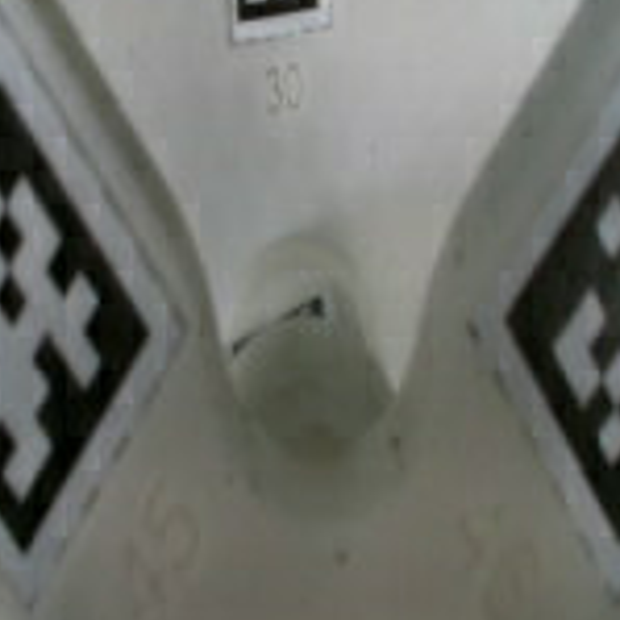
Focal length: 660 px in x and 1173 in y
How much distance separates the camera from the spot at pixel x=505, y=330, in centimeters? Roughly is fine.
About 6 cm.
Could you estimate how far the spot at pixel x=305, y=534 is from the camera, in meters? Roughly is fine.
About 0.07 m.
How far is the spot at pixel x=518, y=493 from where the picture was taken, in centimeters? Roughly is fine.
About 7 cm.
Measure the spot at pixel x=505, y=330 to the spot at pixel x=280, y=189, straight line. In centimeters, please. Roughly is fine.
About 11 cm.
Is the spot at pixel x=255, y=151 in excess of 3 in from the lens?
Yes.
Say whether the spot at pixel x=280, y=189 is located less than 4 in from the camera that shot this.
No.
